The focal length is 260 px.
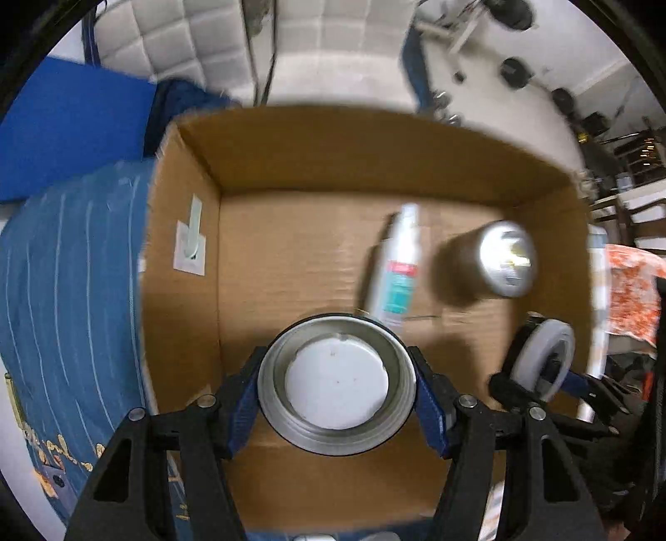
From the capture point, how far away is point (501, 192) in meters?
0.210

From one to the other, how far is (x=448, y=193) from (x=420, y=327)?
0.135m

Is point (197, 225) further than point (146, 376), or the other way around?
point (197, 225)

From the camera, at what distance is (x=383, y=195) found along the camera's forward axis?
22.7 centimetres

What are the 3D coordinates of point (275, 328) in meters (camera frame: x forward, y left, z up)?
(0.210, 0.050, -0.039)

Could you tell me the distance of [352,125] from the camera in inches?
5.27

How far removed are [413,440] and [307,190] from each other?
0.254 metres

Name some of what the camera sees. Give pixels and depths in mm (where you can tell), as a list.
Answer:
- bottle (398,271): 198 mm
- open cardboard box (183,333): 143 mm
- blue striped cover (71,291)
- round metal tin (337,381): 95 mm

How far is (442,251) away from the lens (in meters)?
0.234

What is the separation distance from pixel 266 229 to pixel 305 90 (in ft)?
1.887

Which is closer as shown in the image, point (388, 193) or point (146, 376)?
point (146, 376)

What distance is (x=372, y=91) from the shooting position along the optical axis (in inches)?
22.52

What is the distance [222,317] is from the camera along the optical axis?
8.03 inches

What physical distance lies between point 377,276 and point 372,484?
0.166m

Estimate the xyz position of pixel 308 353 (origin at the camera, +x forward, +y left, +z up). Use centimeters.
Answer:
(9.6, 1.0, -2.8)

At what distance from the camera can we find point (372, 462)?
6.95 inches

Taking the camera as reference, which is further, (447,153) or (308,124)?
(447,153)

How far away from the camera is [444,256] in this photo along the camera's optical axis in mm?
234
